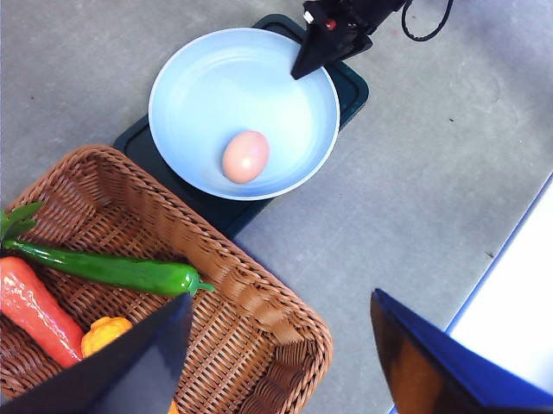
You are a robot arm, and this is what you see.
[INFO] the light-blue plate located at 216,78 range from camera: 45.8 cm
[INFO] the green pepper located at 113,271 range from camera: 35.5 cm
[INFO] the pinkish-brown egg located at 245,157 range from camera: 39.4 cm
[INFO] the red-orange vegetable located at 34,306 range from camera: 32.6 cm
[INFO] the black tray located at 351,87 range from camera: 47.3 cm
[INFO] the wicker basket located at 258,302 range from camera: 35.6 cm
